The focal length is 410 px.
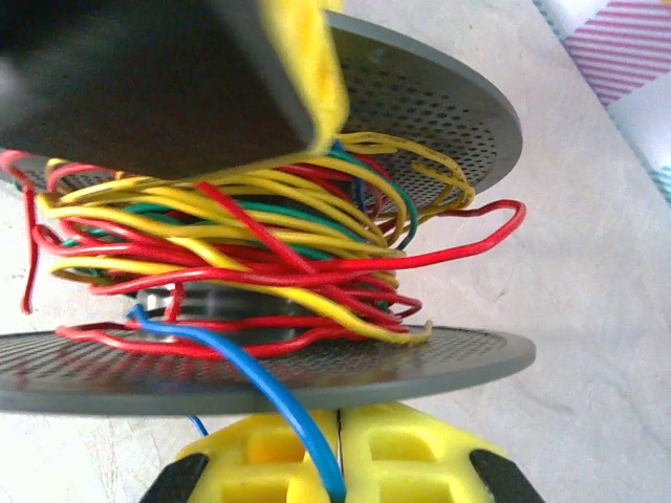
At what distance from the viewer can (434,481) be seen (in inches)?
2.27

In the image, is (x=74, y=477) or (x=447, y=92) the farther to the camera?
(x=74, y=477)

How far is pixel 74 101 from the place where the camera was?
5.2 cm

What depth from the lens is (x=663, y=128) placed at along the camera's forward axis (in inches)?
16.56

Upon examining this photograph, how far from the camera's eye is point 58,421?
26.4cm

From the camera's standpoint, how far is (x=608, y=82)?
43.8cm

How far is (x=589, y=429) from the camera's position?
370 mm

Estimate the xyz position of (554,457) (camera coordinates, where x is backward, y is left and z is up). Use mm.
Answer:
(-356, -195, -179)

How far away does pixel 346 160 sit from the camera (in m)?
0.118

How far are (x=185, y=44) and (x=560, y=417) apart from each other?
42.5cm

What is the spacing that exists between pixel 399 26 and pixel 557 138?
19.3 cm

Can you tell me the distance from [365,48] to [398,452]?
0.077 meters

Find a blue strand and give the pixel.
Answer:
(241,367)

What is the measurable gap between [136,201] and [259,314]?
0.043 meters

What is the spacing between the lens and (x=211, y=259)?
0.098 meters

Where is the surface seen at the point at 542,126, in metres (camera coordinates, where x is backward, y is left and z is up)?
(-0.412, -0.214, 0.128)

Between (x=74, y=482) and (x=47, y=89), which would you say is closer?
(x=47, y=89)

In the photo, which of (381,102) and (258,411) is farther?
(381,102)
